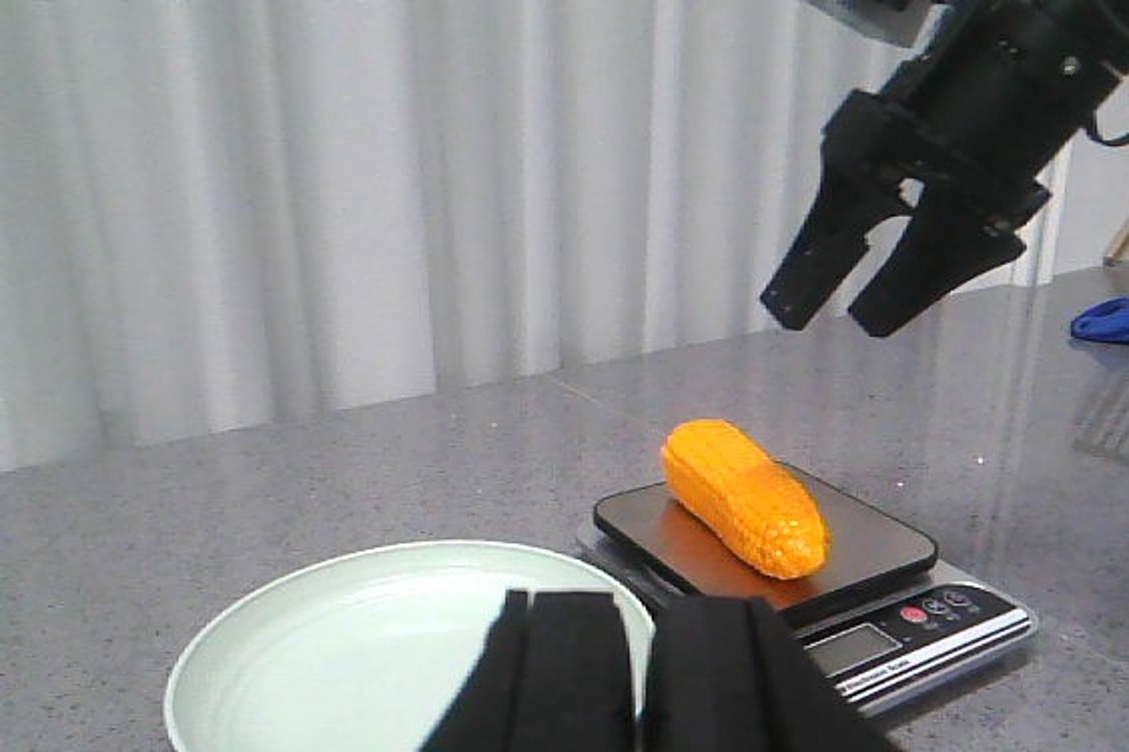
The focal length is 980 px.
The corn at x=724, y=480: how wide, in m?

My estimate is 0.045 m.

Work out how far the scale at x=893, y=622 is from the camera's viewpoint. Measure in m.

About 0.450 m.

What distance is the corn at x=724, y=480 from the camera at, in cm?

I'd say 48.1 cm.

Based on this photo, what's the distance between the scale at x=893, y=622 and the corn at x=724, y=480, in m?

The distance is about 0.102 m.

